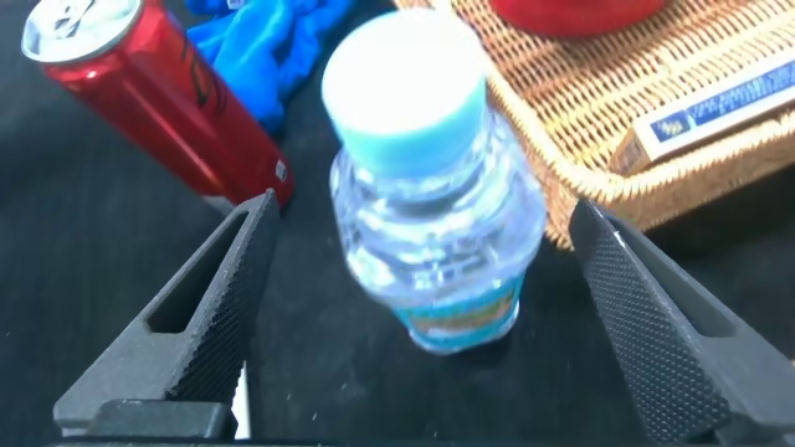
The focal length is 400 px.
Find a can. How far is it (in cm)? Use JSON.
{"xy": [112, 47], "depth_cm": 15.1}
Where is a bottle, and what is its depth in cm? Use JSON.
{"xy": [440, 209], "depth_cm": 9.2}
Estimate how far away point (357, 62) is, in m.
0.078
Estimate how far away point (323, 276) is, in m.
0.250
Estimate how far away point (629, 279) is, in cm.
9.3
